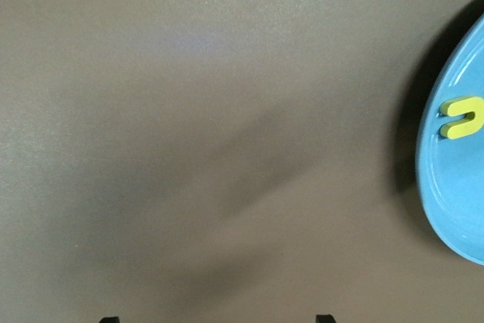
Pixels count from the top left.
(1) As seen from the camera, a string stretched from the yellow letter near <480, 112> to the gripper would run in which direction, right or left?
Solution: left
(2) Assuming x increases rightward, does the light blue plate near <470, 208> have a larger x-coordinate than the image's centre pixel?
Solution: yes
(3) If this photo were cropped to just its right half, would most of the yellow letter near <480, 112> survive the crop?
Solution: yes
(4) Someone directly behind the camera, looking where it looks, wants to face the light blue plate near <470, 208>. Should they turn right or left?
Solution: right
